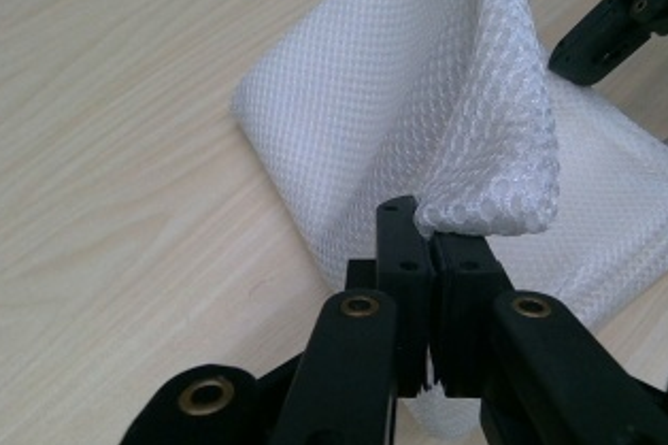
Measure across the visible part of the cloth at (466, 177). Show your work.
Physical span ~ 20.7 cm
Edge pixels: (308, 15), (604, 318)
Span in the image = sqrt((604 - 308)**2 + (318 - 15)**2) = 424 px
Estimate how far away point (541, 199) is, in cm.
9.8
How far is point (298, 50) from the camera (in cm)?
23.3
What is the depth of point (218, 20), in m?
0.28
